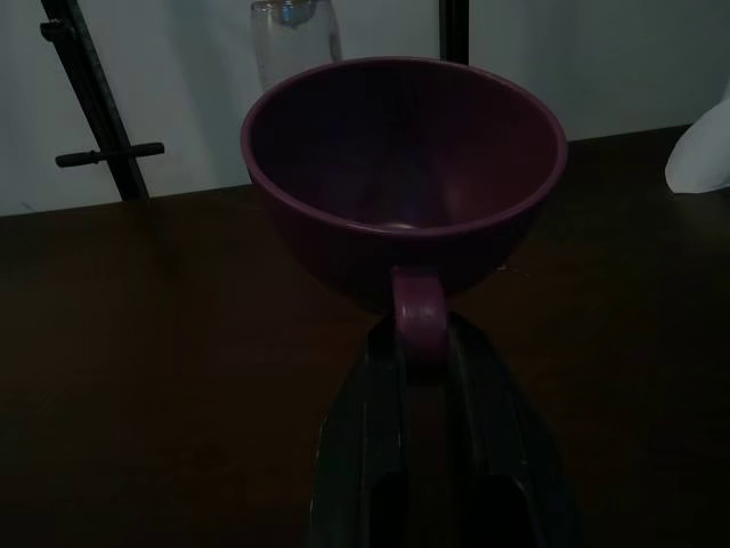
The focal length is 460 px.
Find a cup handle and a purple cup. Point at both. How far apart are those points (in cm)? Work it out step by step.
Cup handle: at (422, 320), depth ≈ 9.5 cm
Purple cup: at (404, 171), depth ≈ 16.9 cm
Offset in the image plane ≈ 4.6 cm
Depth offset = 16.9 - 9.5 = 7.4 cm
Total distance = √(offset in the image plane² + depth offset²) = √(4.6² + 7.4²) = 8.7 cm
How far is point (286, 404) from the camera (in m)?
0.259
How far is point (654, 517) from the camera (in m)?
0.192
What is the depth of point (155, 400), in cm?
27.3
